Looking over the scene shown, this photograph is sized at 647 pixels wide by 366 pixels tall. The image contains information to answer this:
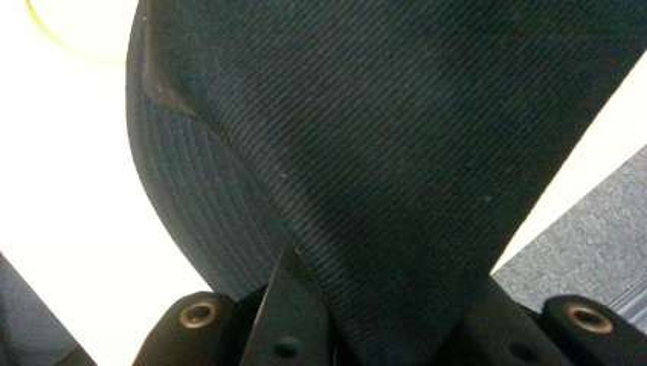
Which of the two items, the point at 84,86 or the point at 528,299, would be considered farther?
the point at 528,299

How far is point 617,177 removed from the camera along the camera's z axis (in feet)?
3.175

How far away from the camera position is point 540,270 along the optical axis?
3.142 feet

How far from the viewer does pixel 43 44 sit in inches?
11.80

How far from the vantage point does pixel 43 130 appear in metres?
0.300

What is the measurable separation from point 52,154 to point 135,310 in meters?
0.162

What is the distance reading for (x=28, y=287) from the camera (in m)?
0.335

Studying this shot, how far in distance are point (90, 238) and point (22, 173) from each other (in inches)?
3.36

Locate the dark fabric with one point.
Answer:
(397, 153)

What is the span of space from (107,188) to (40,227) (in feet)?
0.230

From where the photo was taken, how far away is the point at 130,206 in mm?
305

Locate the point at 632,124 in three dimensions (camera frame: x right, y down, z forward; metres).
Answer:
(0.312, -0.060, 0.330)

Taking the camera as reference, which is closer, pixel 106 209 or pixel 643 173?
pixel 106 209

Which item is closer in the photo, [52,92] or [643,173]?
[52,92]

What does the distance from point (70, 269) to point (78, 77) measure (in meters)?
0.177

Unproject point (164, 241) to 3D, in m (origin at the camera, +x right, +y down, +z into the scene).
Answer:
(-0.147, 0.054, 0.306)

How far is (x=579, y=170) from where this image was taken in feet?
1.074

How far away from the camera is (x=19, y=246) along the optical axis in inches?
11.82
